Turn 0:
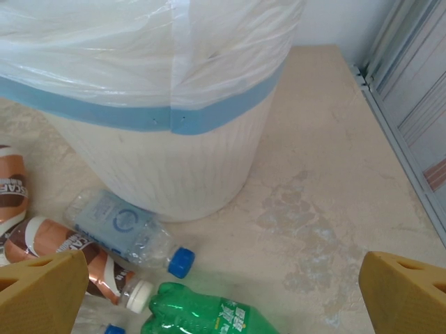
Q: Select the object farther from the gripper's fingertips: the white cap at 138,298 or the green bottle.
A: white cap
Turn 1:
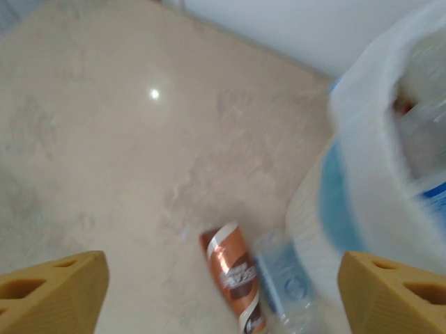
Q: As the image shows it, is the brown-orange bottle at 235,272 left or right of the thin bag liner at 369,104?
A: left
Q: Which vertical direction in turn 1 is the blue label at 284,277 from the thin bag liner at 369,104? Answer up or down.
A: down
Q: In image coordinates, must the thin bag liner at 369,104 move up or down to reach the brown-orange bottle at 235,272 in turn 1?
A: down
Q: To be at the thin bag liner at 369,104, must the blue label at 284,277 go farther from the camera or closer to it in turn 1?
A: closer
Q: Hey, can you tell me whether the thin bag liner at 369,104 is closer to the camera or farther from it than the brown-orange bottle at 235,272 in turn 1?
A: closer
